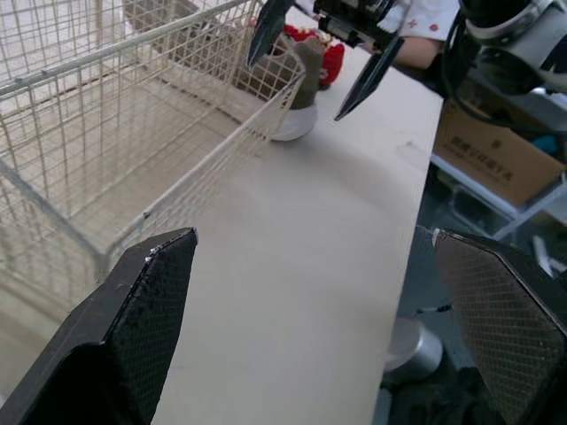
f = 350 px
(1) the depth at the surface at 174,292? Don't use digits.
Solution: Eight centimetres
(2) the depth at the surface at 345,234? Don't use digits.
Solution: Thirty-seven centimetres
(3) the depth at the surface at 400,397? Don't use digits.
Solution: Forty centimetres
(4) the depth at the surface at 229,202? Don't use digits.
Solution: Thirty-three centimetres
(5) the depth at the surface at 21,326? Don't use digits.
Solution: Twenty-one centimetres
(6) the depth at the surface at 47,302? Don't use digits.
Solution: Twenty-three centimetres
